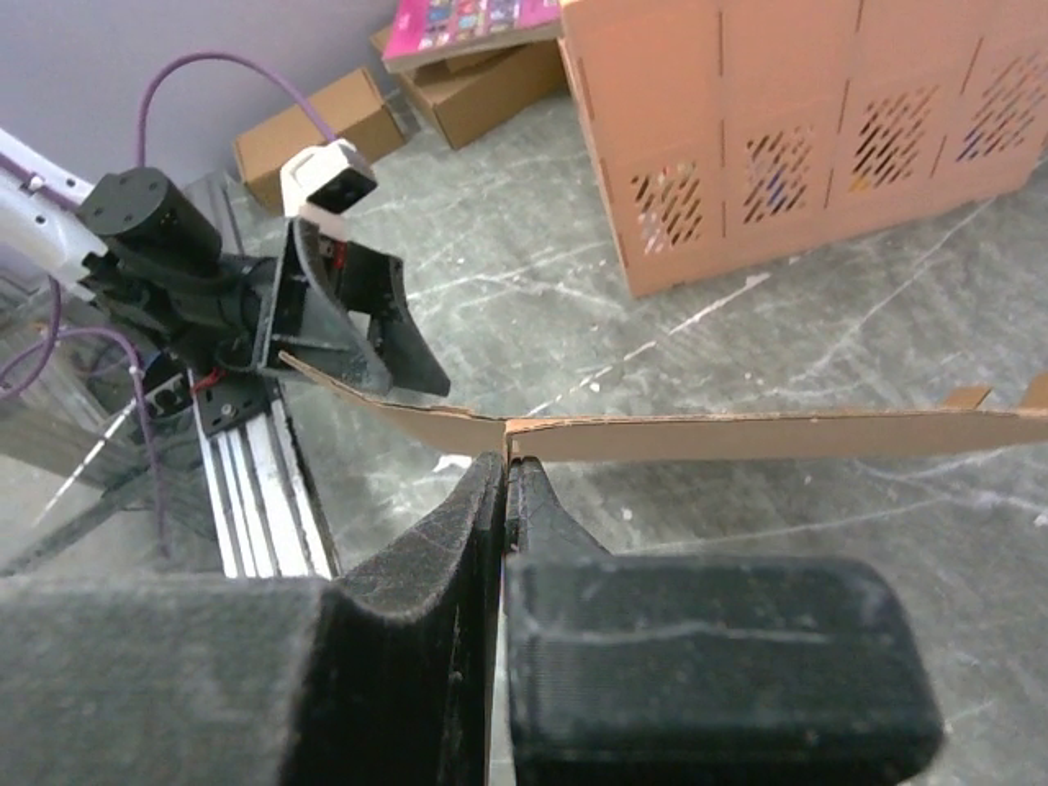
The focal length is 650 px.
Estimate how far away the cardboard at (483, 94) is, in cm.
65.0
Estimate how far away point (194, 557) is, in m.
0.56
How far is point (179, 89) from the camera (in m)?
0.74
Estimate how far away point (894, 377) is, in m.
0.47
